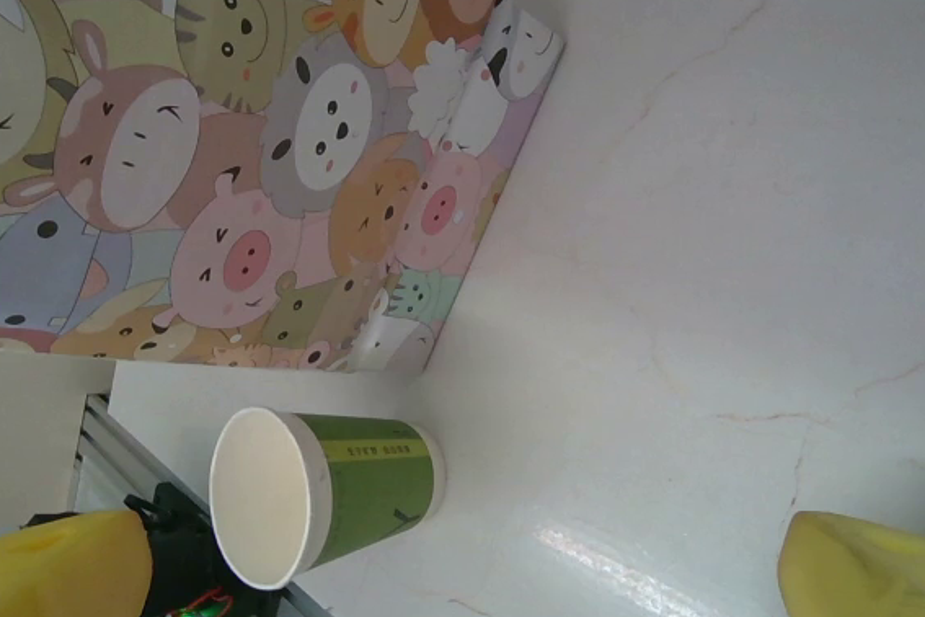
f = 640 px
- If the lidless green cup were pushed to the right in the image, would it end up nearer the photo's centre?
- yes
- If the robot shifts sideways to the camera's right, does it go toward or away from the lidless green cup?
- away from
